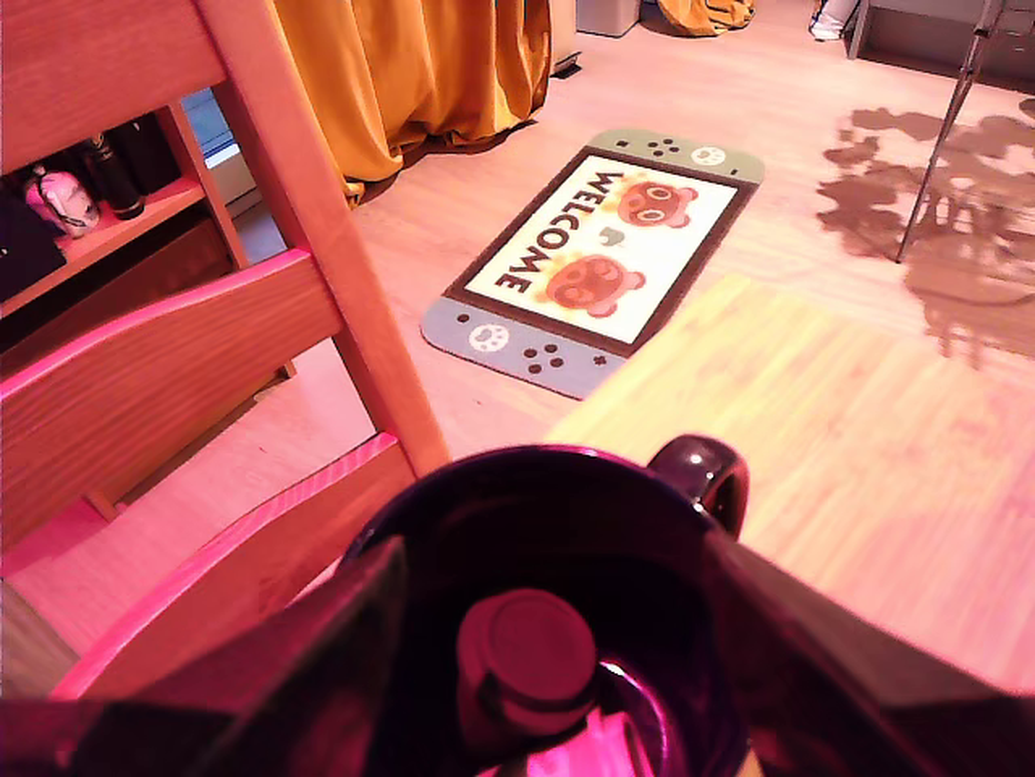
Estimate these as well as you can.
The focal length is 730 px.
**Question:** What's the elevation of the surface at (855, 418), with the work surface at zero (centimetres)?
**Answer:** 0.0

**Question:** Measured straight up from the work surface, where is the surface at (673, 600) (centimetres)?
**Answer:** 7.1

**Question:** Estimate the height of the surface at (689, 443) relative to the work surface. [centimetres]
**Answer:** 8.2

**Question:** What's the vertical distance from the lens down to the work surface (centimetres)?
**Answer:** 21.9

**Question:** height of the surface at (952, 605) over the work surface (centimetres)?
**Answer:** 0.0

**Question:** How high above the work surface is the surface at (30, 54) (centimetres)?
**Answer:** 12.9

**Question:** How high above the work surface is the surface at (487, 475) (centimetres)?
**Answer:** 9.2

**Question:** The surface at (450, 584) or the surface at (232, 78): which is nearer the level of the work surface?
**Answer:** surface at (450, 584)

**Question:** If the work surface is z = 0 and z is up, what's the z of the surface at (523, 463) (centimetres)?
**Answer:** 9.3

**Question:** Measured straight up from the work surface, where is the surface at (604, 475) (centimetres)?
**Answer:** 9.2

